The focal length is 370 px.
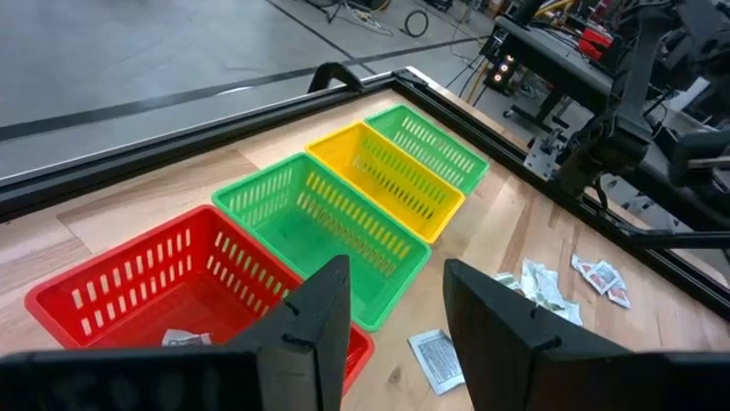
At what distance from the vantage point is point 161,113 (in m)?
1.698

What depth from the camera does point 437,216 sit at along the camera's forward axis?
42.9 cm

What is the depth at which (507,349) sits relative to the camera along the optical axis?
6.9cm

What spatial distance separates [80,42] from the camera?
1.835 meters

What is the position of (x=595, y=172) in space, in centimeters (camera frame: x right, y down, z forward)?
(37.0, -5.9, 59.6)

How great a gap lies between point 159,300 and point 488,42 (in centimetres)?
104.4

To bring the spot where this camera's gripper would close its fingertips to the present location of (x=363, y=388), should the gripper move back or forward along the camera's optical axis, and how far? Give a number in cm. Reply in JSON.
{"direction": "forward", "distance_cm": 16.1}

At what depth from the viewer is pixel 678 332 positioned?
19.60 inches

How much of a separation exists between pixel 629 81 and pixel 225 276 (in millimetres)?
646

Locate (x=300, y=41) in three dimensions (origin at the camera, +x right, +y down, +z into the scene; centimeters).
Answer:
(-53.4, -131.7, 289.7)

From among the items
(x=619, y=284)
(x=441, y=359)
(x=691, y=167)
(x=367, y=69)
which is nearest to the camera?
(x=441, y=359)

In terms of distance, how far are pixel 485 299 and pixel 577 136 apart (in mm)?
640

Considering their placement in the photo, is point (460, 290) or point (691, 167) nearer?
point (460, 290)

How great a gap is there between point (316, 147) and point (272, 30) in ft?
9.472

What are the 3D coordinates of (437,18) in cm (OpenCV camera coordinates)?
(89.9, -247.4, 478.3)

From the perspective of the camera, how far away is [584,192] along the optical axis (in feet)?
2.217

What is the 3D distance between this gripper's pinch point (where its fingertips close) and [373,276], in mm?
240

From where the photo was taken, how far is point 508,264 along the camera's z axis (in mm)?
453

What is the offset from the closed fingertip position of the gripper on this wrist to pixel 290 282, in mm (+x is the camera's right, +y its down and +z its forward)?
(-62, 30, 136)

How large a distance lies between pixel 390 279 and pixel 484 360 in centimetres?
26.8

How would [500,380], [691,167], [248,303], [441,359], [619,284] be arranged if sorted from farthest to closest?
[619,284] > [691,167] > [441,359] > [248,303] > [500,380]

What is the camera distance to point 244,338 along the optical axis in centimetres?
6.1

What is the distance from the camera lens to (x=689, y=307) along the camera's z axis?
56.0cm

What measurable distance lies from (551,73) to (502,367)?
1020 millimetres

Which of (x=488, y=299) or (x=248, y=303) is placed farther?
(x=248, y=303)

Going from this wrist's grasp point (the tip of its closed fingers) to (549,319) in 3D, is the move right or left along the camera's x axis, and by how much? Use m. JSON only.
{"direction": "right", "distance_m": 0.024}

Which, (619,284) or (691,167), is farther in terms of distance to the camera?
(619,284)
